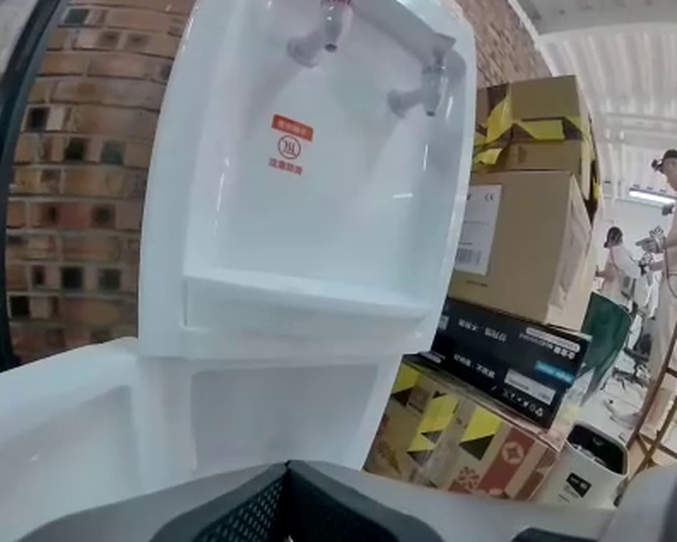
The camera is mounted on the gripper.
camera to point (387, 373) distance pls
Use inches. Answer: 12.9 inches, roughly.
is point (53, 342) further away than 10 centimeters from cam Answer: yes
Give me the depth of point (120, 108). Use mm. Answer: About 350 millimeters.
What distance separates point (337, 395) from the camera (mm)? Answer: Looks like 290 millimeters.
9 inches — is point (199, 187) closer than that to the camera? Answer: yes
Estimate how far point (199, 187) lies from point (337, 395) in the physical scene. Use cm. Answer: Somewhere around 26.5 centimeters.
